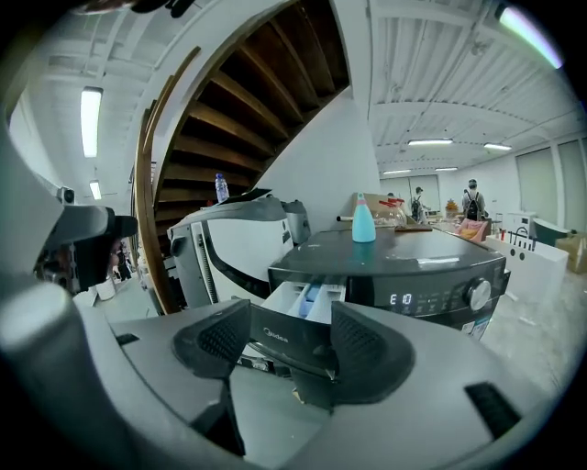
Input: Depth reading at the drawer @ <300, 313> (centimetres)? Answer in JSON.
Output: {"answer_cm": 25.4}
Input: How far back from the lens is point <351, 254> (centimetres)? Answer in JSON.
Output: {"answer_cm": 36.1}
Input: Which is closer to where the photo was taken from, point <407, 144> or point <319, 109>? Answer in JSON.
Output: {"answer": "point <319, 109>"}
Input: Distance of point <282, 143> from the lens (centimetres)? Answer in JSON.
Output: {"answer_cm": 166.9}
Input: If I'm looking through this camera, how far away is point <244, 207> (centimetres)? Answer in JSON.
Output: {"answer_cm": 59.3}
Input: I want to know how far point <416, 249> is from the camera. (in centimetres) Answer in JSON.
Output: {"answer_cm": 30.2}
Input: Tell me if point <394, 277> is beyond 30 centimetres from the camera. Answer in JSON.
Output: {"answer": false}
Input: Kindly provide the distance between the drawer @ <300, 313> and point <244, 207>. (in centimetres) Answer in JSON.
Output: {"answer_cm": 49.4}
